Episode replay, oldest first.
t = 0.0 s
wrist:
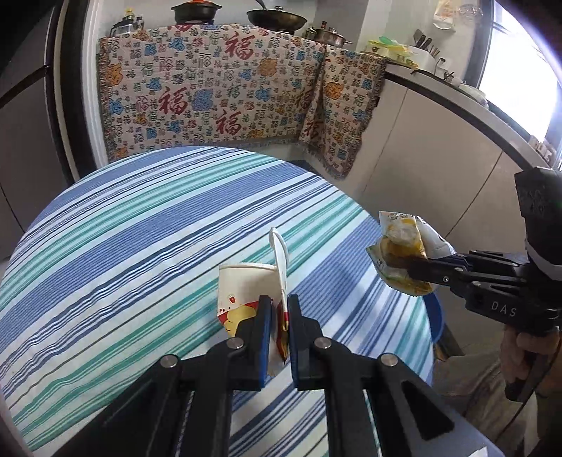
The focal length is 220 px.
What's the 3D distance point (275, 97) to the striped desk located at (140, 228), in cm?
87.9
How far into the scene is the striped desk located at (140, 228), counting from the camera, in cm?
25.5
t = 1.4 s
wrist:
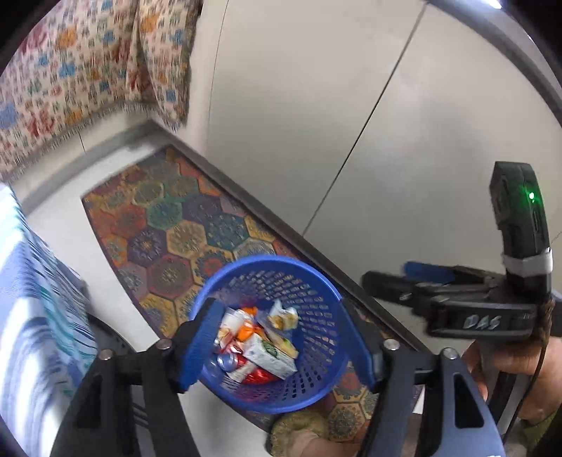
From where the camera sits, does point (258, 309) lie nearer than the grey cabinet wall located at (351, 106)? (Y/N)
N
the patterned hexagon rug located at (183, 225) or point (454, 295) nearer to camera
point (454, 295)
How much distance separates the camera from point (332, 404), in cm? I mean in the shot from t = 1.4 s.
43.0
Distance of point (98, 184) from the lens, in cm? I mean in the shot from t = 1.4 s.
63.1
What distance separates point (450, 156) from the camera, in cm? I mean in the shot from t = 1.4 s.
23.4
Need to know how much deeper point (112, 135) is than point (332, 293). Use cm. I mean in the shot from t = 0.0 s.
34.6
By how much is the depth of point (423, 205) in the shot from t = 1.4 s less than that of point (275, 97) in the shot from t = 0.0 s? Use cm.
51.6
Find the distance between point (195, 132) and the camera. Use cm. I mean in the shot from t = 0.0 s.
79.6
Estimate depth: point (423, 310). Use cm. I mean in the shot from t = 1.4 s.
9.3
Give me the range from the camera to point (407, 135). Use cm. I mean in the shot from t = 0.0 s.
62.9
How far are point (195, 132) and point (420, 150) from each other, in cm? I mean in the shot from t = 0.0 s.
89.8
